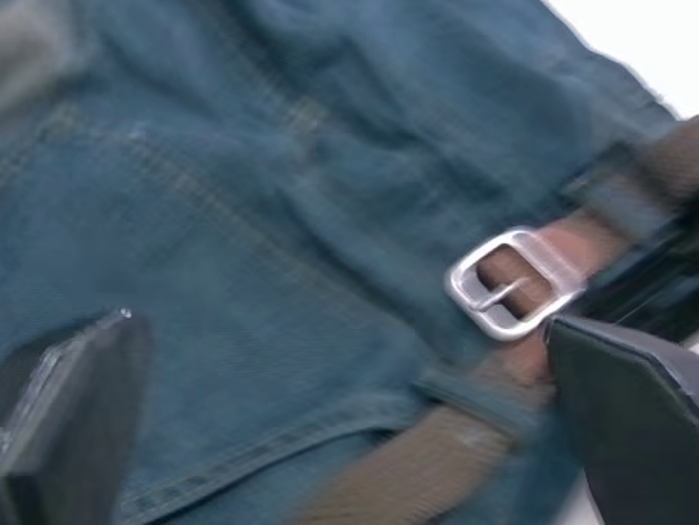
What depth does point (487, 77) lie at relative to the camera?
32.3 centimetres

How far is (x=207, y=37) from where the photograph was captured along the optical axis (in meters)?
0.280

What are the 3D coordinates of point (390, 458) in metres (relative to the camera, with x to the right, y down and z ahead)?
(0.014, 0.068, 0.207)

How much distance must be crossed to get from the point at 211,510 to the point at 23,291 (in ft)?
0.335

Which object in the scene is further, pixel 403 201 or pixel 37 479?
pixel 403 201

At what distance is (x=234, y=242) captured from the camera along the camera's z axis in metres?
0.236

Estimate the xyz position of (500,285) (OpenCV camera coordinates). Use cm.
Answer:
(6.2, 1.0, 25.2)

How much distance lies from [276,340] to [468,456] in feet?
0.266

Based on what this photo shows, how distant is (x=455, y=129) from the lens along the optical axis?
292 mm

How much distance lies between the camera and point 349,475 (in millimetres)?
201

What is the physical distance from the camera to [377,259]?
0.816ft

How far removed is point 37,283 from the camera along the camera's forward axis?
21.0 cm

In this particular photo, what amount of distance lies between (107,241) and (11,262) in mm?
34

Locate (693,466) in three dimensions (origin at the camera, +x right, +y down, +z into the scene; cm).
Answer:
(3.8, 2.3, 6.7)

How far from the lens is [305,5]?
0.296 metres

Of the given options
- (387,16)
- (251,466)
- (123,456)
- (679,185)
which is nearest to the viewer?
(123,456)

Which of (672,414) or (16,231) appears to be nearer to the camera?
(672,414)

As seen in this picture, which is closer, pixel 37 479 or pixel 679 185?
pixel 37 479

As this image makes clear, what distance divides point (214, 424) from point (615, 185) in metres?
0.200

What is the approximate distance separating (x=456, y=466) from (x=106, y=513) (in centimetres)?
15.6

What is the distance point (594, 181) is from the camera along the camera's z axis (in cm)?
28.3

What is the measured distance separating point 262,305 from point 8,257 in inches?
3.70

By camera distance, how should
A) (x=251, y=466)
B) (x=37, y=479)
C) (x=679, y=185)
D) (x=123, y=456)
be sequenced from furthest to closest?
(x=679, y=185), (x=251, y=466), (x=123, y=456), (x=37, y=479)
